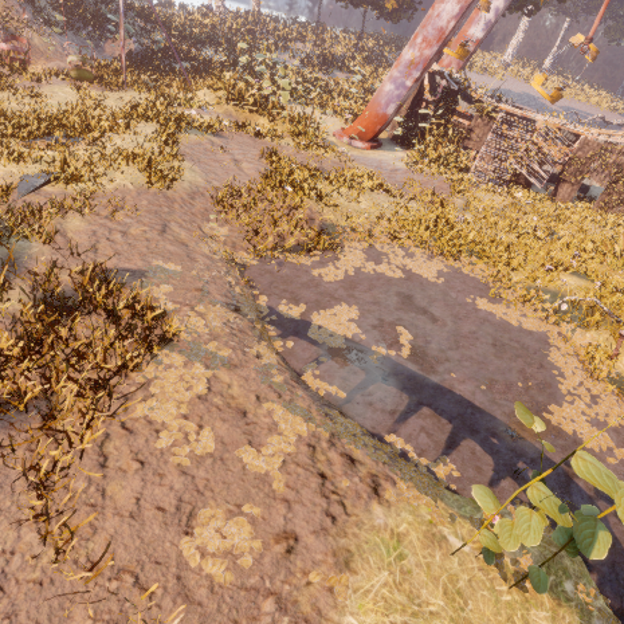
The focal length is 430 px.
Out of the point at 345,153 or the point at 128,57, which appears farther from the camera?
the point at 128,57

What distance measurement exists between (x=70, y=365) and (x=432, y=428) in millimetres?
5715

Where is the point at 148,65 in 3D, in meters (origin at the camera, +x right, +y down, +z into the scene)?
(-9.99, -15.11, 27.11)

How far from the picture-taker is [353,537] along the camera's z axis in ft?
16.5

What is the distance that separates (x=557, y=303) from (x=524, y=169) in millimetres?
10783

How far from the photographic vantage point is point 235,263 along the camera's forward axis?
401 inches

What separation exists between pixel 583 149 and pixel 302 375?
19.7 m

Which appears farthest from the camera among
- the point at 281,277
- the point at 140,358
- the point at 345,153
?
the point at 345,153

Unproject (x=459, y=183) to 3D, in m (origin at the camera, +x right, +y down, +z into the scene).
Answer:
(6.54, -5.68, 18.92)

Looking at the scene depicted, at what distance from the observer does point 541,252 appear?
1461cm

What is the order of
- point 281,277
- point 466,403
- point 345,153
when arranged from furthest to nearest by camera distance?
point 345,153
point 281,277
point 466,403

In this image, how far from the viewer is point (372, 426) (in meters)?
7.12

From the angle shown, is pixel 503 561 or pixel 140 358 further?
pixel 140 358

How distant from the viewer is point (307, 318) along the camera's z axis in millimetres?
9257

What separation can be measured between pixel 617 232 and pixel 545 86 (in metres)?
51.5

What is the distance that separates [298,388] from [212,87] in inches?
736

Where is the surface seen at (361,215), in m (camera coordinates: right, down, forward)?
(1.63, -3.12, 13.97)

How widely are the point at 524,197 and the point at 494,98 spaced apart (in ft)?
24.9

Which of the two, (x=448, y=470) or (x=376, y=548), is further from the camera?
(x=448, y=470)

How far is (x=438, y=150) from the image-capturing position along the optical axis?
20.2 meters

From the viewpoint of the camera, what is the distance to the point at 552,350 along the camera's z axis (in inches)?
407

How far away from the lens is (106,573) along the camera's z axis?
4.17 metres

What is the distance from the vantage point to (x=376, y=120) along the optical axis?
20947 millimetres
